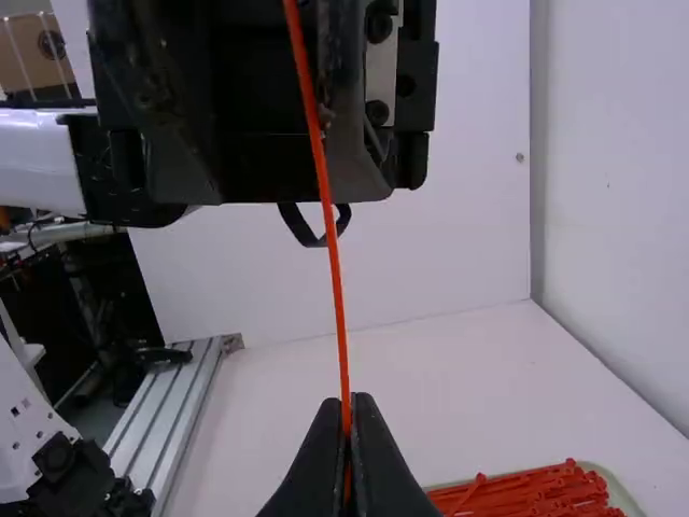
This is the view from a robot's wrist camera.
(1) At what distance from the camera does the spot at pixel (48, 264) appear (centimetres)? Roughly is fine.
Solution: 182cm
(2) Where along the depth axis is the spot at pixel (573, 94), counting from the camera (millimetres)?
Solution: 678mm
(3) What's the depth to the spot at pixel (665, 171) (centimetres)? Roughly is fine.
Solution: 53cm
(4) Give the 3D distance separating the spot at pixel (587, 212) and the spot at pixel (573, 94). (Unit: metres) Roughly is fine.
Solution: 0.19m
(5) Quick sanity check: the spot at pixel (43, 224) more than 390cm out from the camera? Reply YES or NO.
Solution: NO
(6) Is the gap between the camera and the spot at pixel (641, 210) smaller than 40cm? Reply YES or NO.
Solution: NO
